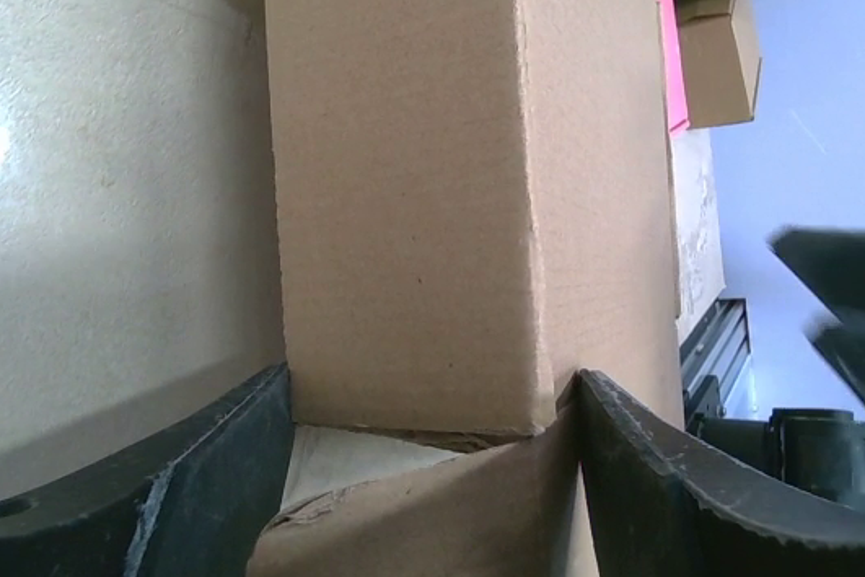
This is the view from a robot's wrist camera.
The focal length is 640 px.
Robot, is the brown box located at (461, 556) under 100 mm from your finger tips?
A: Yes B: No
Answer: A
